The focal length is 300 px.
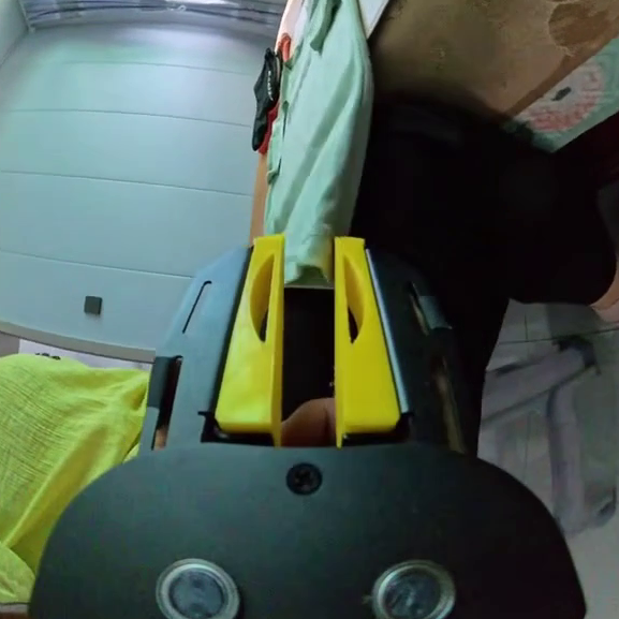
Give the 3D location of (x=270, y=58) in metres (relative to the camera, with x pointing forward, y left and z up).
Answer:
(0.891, 0.157, 0.956)

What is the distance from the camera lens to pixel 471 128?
0.252m

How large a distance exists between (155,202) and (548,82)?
203.0 centimetres

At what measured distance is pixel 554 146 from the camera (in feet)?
0.864

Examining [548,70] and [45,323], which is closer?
[548,70]

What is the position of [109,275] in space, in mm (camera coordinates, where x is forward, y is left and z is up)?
(1617, 1231, 168)

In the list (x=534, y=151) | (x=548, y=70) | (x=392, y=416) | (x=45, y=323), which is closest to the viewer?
(x=392, y=416)

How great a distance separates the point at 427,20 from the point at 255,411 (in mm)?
300

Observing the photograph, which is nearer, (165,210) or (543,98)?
(543,98)

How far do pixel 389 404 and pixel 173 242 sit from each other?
1926mm

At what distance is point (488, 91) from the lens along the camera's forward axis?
0.218 metres

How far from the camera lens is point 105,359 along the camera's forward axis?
157.9cm

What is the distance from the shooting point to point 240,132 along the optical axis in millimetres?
1884

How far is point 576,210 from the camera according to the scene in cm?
26.5

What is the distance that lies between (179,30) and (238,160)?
1547 millimetres

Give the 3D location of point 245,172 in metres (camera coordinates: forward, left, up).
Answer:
(1.876, 0.448, 0.922)

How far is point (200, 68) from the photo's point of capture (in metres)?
1.819

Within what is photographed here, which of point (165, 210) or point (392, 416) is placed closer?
point (392, 416)

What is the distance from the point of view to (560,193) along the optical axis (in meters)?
0.263

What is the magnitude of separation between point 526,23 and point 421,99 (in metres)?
0.138

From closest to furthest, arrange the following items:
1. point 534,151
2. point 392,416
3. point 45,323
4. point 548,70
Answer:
point 392,416 → point 548,70 → point 534,151 → point 45,323

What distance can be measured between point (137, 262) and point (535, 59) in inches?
77.62

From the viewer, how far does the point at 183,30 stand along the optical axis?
176.3 cm
